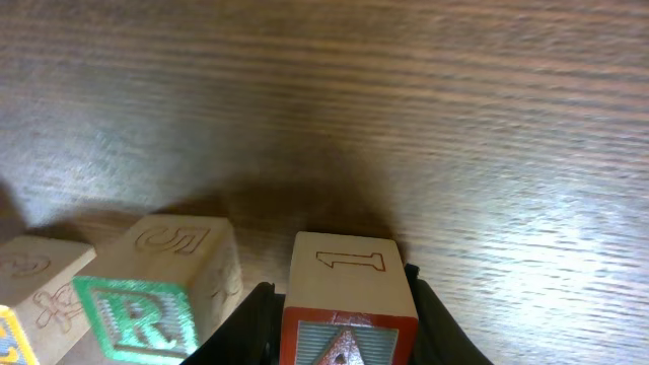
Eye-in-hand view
Query: The point at (34, 217): how much farther than the point at (473, 140)?
Result: About 1.2 in.
Query: Straight-line distance, the point at (34, 217) to the point at (221, 249)?
Result: About 3.0 in.
Query: What's the z-distance of the point at (627, 133) from the camera?
Result: About 3.1 in.
Query: Determine whether the point at (221, 249) is positioned at a distance of less than 7 in from the camera. (Y/N)
Result: Y.
Query: How far back from the lens is the point at (104, 238)?
Result: About 4.5 in.
